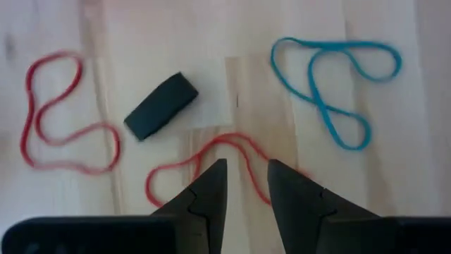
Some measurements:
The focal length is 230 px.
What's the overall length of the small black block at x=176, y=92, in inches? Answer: 2.1 inches.
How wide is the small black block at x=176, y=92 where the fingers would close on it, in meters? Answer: 0.021 meters.
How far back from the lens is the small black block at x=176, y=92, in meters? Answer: 0.154 meters.
